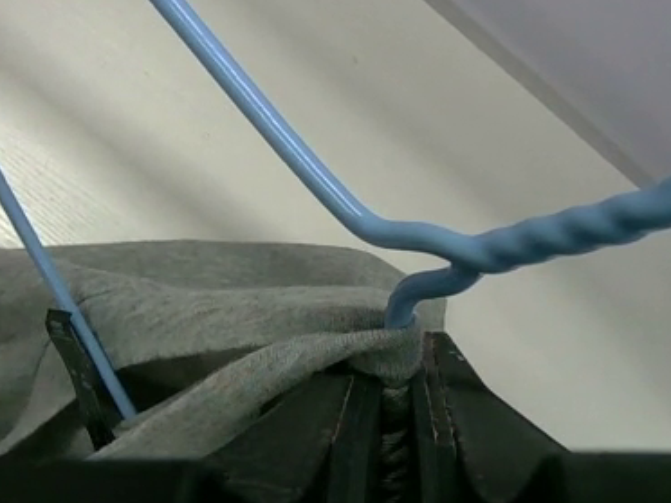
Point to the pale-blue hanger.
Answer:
(583, 220)

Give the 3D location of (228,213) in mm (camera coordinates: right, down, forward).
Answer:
(-66, -24, 450)

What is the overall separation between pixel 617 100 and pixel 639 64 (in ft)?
0.135

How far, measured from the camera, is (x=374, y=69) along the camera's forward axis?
52.3cm

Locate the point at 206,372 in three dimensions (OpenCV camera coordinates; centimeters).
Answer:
(-2.6, 2.5, 14.7)

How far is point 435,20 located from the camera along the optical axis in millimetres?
559

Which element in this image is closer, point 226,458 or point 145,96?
point 226,458

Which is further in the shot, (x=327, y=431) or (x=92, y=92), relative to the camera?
(x=92, y=92)

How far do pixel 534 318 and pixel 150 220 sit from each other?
275 mm

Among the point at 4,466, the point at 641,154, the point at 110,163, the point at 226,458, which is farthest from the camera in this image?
the point at 641,154

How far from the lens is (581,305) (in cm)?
53.0

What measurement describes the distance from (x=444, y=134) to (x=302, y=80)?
0.114m

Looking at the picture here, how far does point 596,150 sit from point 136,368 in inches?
20.01

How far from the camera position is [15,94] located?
424mm

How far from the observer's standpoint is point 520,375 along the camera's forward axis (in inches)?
19.35

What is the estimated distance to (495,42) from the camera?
0.579 meters

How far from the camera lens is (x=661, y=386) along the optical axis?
1.757 ft

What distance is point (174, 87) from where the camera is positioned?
1.513 feet
